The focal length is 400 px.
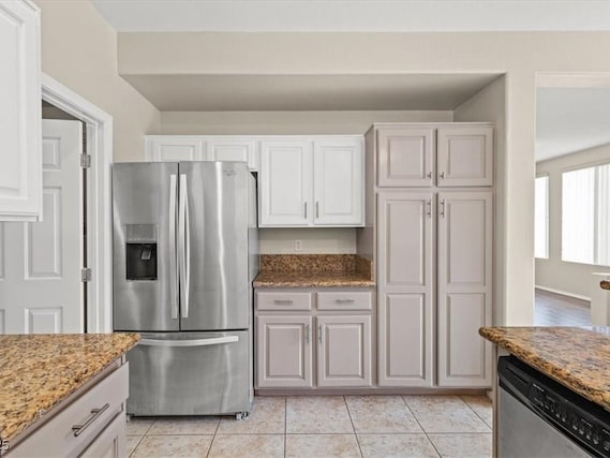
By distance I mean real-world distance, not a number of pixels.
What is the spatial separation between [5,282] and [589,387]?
107 inches

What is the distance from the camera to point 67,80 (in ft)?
6.90

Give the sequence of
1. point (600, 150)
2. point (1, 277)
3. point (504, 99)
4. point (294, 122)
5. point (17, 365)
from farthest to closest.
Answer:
point (600, 150), point (294, 122), point (504, 99), point (1, 277), point (17, 365)

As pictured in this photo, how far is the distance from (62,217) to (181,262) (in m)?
0.75

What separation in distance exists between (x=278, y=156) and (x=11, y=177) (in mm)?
2222

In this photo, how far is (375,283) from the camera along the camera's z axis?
304 cm

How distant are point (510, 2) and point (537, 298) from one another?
22.1 ft

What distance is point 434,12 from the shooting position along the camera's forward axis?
256 cm

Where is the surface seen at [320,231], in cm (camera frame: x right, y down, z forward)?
(13, 2, 367)

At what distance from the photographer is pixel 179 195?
8.65ft

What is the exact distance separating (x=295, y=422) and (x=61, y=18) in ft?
9.09

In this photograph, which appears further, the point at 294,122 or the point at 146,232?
the point at 294,122

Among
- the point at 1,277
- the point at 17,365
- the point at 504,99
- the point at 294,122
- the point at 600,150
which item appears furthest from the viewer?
the point at 600,150

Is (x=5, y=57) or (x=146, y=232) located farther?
(x=146, y=232)

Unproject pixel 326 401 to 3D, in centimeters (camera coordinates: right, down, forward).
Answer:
(16, 129, 301)

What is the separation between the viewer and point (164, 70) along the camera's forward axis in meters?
2.76

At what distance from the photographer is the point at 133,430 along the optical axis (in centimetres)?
260

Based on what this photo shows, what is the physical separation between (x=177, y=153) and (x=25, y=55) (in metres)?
1.99

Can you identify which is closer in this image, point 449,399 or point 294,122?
point 449,399

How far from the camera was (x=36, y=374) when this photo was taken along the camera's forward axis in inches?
43.5

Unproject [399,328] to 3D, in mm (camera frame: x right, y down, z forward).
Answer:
(702, 746, 3030)

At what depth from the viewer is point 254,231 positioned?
3.17m

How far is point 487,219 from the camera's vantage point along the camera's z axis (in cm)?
301
